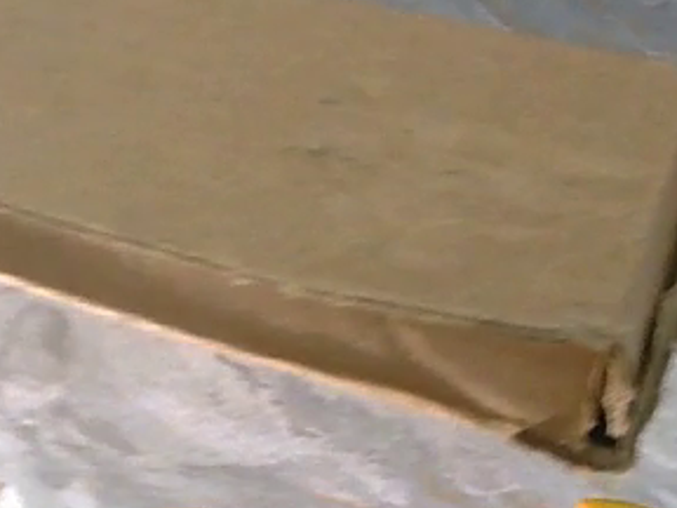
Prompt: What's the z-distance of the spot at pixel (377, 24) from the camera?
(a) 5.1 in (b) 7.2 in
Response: a

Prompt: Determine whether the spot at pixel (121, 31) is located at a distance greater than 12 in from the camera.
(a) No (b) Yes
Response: a

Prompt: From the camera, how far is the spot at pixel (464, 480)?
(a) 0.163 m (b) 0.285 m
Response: b

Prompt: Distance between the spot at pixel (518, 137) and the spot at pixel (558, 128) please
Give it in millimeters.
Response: 5 mm

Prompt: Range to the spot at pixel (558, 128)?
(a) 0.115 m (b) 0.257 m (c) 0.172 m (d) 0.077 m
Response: a

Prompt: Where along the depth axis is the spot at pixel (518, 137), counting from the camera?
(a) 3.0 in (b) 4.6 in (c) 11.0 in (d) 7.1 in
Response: b

